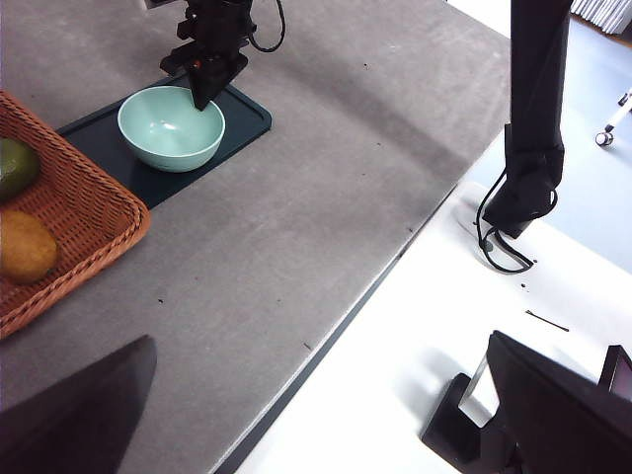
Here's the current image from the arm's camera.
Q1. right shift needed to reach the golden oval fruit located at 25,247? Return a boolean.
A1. false

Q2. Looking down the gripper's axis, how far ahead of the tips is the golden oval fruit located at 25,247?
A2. 0.270 m

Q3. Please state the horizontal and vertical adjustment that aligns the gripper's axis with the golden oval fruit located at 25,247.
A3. left by 0.268 m, then down by 0.078 m

